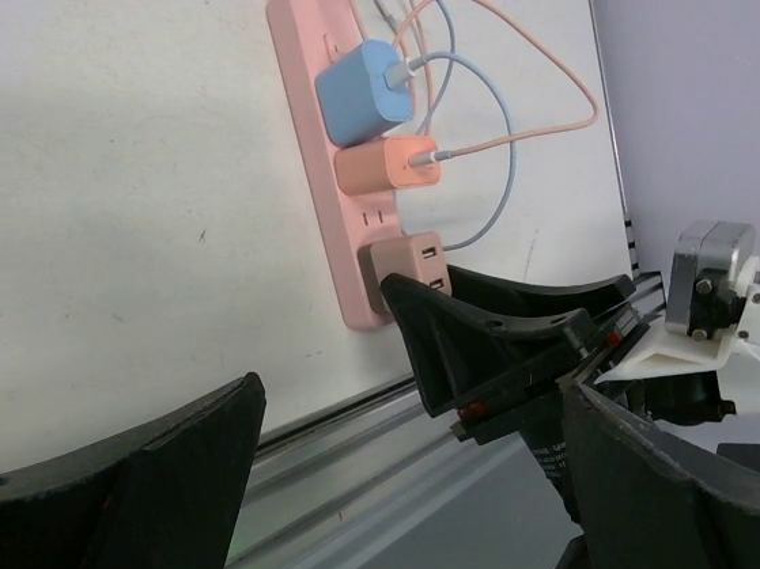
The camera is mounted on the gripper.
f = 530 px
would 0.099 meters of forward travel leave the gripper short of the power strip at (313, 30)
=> Yes
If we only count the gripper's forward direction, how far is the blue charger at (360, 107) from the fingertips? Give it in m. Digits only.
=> 0.19
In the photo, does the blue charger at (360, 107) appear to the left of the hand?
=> Yes
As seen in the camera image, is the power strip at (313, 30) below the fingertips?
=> No
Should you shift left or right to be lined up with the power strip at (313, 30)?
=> left
